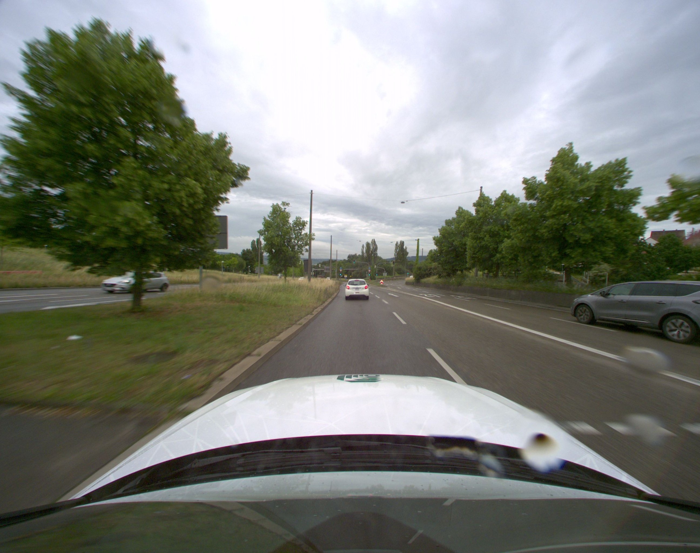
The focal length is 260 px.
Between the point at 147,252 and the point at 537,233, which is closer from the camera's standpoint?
the point at 147,252

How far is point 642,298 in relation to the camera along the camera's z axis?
7885 millimetres

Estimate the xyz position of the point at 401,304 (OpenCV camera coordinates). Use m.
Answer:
(2.67, 1.69, 14.92)

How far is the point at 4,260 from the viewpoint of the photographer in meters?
27.6

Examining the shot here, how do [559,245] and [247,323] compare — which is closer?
[247,323]

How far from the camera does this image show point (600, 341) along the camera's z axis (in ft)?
21.3

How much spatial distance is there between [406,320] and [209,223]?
7247 mm

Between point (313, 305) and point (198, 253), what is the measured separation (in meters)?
5.48

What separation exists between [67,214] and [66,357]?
17.6 feet

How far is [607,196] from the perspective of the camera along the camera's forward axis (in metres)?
14.8

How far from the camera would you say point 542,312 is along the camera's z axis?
13386 millimetres

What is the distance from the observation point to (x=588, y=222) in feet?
47.4

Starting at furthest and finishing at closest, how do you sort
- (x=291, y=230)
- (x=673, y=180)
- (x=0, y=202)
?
(x=291, y=230) > (x=673, y=180) > (x=0, y=202)

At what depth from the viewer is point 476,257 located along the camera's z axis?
2674 centimetres

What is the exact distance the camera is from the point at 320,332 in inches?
286

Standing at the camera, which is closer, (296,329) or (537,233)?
(296,329)

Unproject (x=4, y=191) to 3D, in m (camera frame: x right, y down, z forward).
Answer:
(-8.64, -2.03, 6.45)

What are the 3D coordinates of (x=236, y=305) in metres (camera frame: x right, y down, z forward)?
(-5.12, 1.29, 11.31)

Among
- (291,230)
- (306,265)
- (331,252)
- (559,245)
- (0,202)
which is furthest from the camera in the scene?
(331,252)

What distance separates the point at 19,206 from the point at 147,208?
250 cm

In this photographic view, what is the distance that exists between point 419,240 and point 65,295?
62631 mm

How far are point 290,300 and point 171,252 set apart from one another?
6.36 meters

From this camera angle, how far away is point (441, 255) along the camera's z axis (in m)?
36.6
